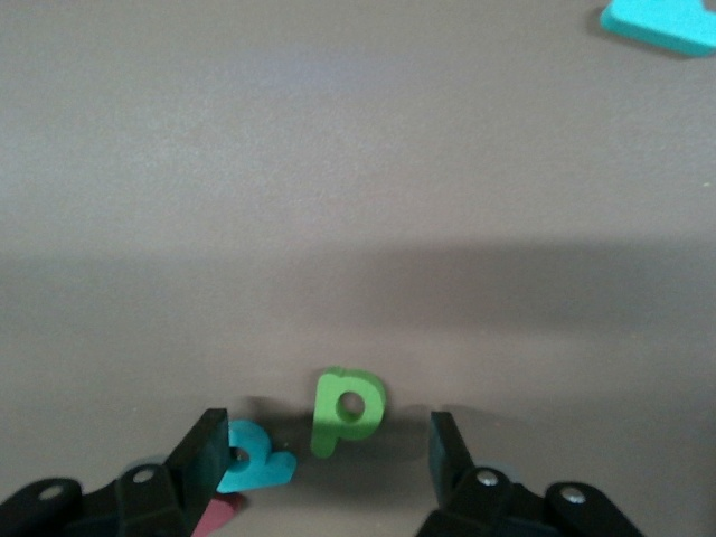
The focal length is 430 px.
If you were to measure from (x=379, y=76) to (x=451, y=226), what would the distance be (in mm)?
56

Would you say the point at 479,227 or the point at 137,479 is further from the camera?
the point at 479,227

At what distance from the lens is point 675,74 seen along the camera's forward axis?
0.440 feet

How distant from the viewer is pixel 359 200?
151mm

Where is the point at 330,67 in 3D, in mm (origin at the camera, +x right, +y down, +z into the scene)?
(-10, -69, 146)

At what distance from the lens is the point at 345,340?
15.8 cm

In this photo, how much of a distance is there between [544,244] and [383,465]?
10.0cm

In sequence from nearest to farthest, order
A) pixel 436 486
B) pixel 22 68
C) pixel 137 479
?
pixel 137 479 < pixel 436 486 < pixel 22 68

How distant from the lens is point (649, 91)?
13.5 cm

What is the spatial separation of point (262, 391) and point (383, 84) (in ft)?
0.391

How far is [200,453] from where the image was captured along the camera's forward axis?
5.03 inches

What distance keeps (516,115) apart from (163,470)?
5.86 inches

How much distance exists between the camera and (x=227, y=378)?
166mm

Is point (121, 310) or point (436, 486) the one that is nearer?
point (436, 486)

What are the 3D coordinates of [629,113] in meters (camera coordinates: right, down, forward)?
(0.086, -0.050, 0.137)

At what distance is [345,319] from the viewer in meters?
0.157

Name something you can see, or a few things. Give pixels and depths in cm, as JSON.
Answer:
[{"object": "teal p-shaped letter", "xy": [255, 459], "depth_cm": 15.9}]

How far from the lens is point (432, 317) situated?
0.153 metres
